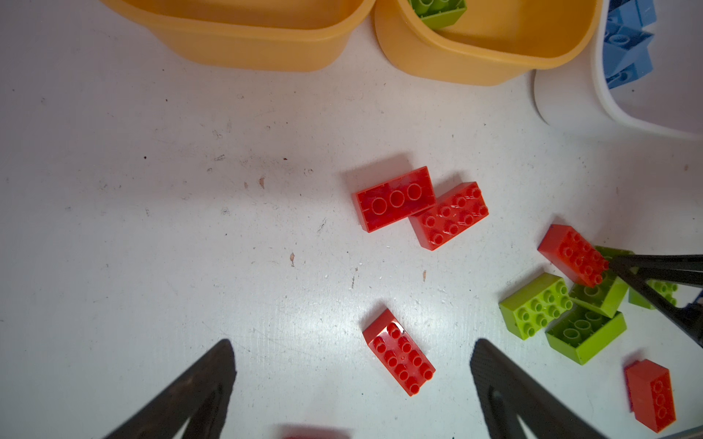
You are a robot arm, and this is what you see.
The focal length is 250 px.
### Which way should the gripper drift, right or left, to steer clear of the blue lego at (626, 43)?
left

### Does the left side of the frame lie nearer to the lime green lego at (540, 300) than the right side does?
no

